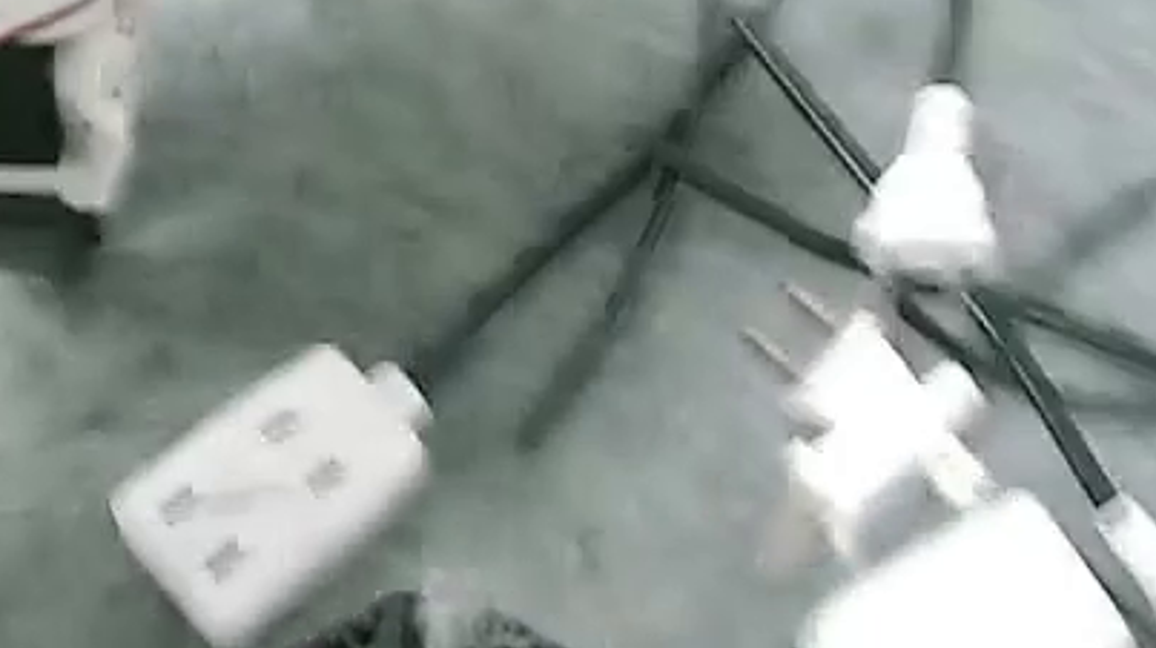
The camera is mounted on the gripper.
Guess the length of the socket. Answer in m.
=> around 0.058 m
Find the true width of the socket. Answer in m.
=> around 0.035 m
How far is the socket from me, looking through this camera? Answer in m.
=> around 0.236 m
